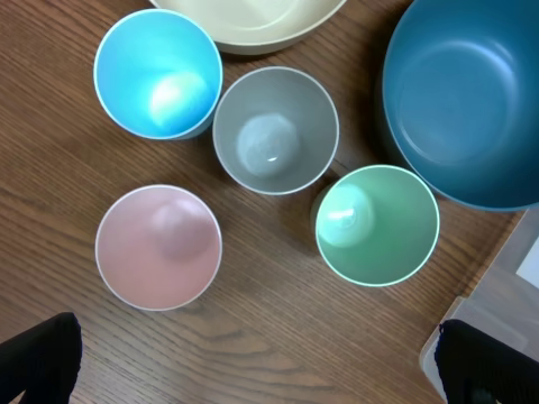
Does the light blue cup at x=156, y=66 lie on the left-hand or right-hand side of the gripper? Left, as far as I can tell.
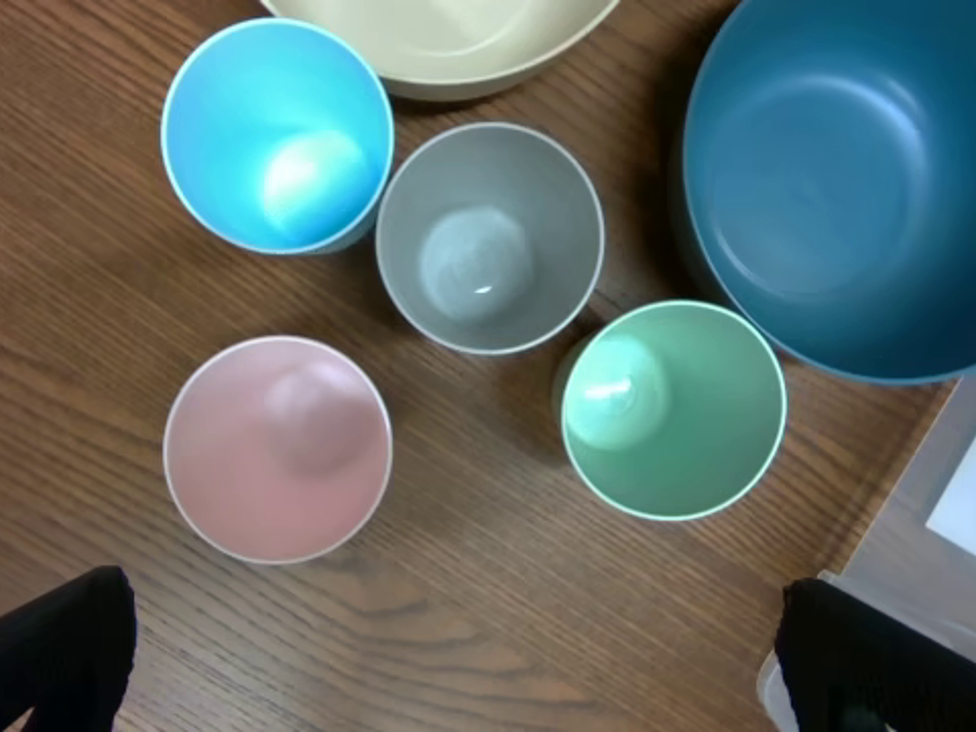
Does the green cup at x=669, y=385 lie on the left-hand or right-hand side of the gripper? Right, as far as I can tell.
